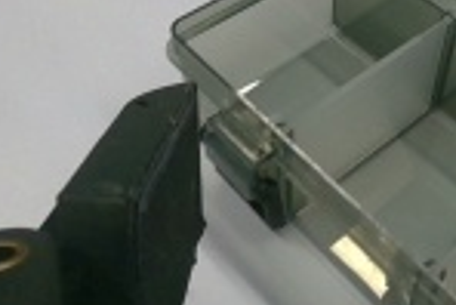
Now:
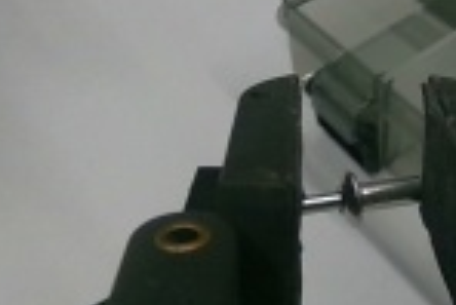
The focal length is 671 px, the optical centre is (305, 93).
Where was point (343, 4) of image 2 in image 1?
[241, 36]
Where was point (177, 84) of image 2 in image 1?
[57, 122]
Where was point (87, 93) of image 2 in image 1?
out of view
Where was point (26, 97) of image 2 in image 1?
out of view
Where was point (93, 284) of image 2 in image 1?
out of view
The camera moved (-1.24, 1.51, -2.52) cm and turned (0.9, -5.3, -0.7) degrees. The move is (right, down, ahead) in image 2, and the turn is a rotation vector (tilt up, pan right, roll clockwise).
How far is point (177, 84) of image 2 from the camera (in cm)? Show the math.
In image 1: (57, 122)
Lens distortion: small
With the camera's turn undone = (57, 122) rotated by (-0.9, 5.3, 0.7) degrees = (125, 129)
Shift in x = 125 − 177 = -52 px
Pixels from centre = 125 − 305 = -180 px
Depth = (focal length × move right − pixels from centre × move ahead) / shift = (671 × (-1.24) − (-180) × (-2.52)) / (-52) = (-832.04 − 453.6) / (-52) = -1285.64 / (-52) = 24.7 cm
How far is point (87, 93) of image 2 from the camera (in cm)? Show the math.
In image 1: out of view, so can't triangulate
Depth ≈ 24.5 cm
